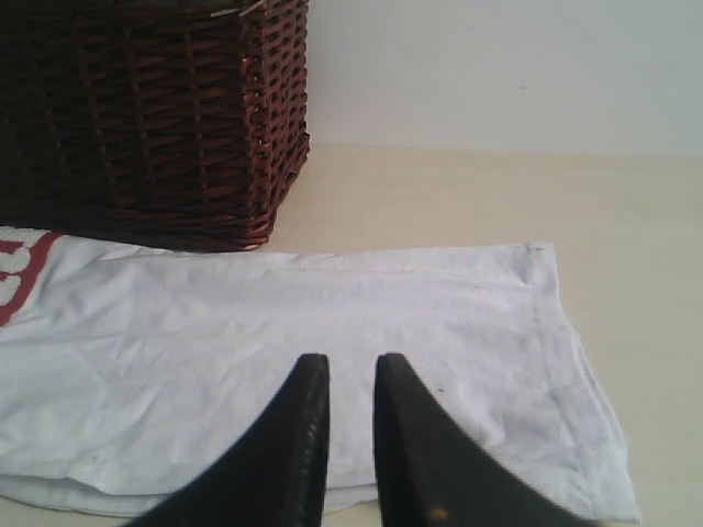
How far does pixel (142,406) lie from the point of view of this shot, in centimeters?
The depth is 32.8 cm.
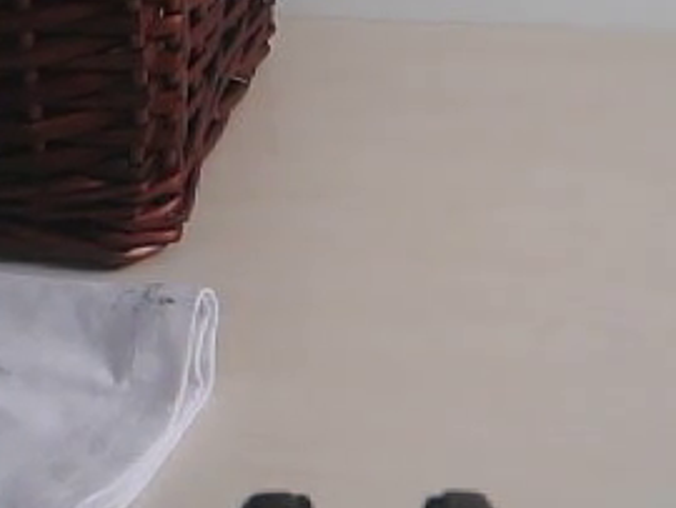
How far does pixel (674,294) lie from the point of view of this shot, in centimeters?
The depth is 45.6 cm.
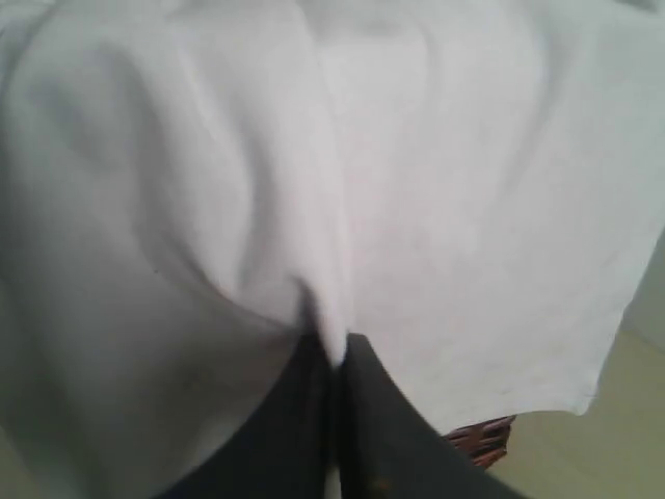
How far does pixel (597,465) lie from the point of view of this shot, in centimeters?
The depth is 40.6 cm.
